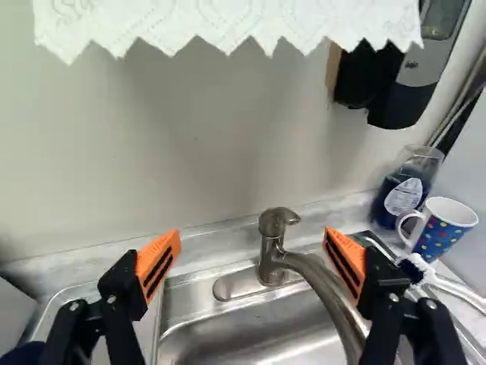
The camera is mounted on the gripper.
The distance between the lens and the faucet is 31 cm.
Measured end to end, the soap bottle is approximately 21 cm.
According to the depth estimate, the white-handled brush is 35 cm from the camera.
